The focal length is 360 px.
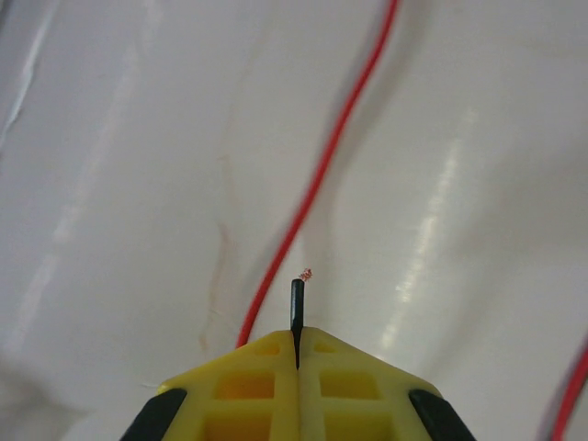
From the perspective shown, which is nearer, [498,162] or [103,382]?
[103,382]

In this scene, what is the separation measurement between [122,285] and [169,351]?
0.024 meters

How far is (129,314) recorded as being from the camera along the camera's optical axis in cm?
10.4

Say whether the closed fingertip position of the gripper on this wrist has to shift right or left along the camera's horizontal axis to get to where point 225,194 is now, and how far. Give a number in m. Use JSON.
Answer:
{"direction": "left", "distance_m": 0.021}

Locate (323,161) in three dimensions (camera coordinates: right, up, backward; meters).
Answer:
(0.010, 0.019, -0.113)

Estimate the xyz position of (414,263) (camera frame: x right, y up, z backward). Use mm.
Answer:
(41, -14, -121)

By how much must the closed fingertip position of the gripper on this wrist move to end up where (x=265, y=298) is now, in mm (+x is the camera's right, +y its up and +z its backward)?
(-9, 10, -18)

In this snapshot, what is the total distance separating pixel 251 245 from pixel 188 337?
0.108 feet

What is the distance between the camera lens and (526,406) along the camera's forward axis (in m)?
0.132

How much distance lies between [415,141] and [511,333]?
78 mm

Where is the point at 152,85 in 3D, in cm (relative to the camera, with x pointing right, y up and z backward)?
(-4.0, 3.8, -10.3)

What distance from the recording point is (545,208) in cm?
13.0

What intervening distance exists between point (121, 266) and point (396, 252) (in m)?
0.085

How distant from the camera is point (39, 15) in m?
0.096

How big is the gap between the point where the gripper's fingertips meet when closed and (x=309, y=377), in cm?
2.5

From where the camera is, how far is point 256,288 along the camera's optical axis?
0.111 meters

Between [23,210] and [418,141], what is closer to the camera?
[23,210]

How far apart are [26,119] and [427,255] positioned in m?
0.126

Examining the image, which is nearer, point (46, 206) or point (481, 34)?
point (46, 206)

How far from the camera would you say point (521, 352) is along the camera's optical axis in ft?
0.429

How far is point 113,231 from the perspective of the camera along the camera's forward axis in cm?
10.2

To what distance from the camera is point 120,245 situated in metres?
0.103

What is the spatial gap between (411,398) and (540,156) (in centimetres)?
11.0

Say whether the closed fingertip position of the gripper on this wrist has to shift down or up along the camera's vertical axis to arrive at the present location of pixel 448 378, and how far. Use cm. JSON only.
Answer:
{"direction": "down", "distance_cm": 2.1}

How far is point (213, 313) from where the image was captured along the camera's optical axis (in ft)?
0.356
